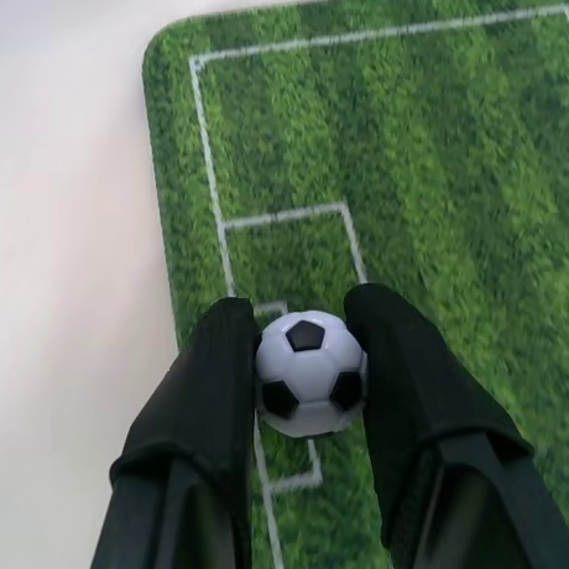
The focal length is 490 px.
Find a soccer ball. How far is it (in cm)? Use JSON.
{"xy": [309, 371], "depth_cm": 8.0}
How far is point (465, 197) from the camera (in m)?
0.12
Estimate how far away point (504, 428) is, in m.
0.06
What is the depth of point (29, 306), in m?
0.12
